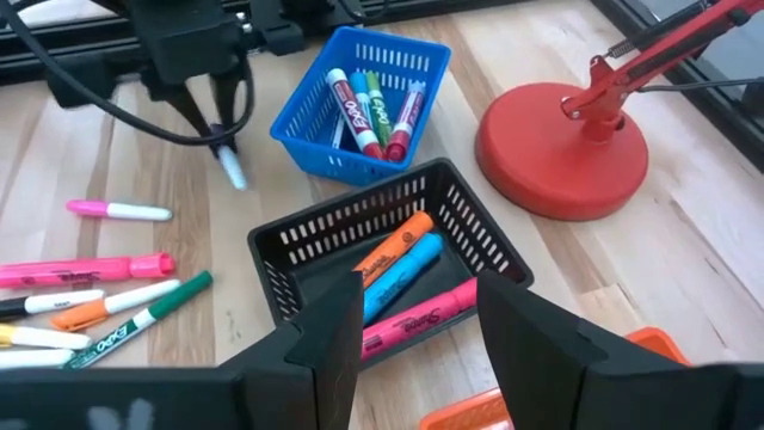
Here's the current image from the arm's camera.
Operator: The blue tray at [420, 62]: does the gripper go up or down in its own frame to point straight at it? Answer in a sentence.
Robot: In the tool frame, the vertical direction toward the blue tray at [420, 62] is up.
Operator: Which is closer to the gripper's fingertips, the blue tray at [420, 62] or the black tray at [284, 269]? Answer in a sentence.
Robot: Considering the blue tray at [420, 62] and the black tray at [284, 269], the one nearest the gripper tips turns out to be the black tray.
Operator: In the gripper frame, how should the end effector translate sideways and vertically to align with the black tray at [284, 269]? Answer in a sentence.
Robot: The alignment correction needed for the black tray at [284, 269] in the tool frame is 8.5 cm to the left and 8.2 cm down.
